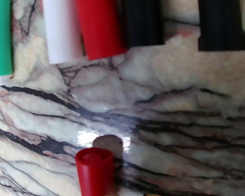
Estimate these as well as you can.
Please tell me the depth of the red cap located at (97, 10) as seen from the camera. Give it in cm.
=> 7.4 centimetres.
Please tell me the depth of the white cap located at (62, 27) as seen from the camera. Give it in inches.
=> 3.3 inches.
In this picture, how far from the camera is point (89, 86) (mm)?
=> 100 millimetres.
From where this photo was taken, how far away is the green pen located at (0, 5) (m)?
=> 0.101 metres.
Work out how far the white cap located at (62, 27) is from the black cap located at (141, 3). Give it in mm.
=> 34 millimetres.
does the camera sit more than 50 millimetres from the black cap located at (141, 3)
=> Yes.
